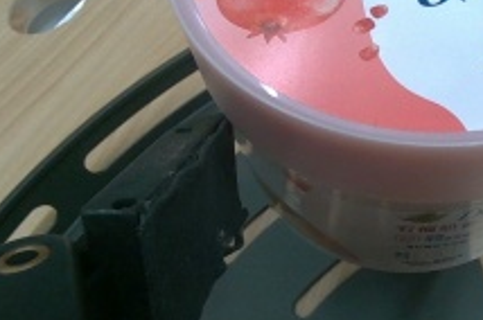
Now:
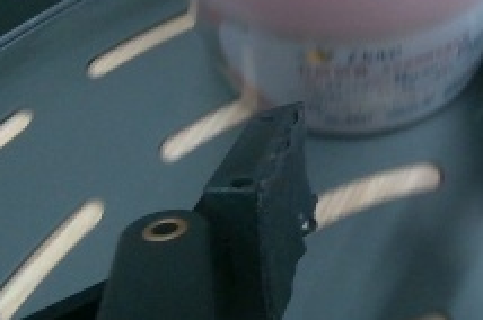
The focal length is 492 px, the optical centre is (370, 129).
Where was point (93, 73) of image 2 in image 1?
hidden
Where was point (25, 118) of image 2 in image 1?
hidden
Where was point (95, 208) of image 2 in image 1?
hidden
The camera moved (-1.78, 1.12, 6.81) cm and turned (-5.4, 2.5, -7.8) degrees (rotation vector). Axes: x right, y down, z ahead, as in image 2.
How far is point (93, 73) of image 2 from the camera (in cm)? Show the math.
Same point in image 1: hidden, so can't triangulate
Depth: about 15.3 cm
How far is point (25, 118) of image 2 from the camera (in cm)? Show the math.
Same point in image 1: hidden, so can't triangulate
Depth: about 14.6 cm
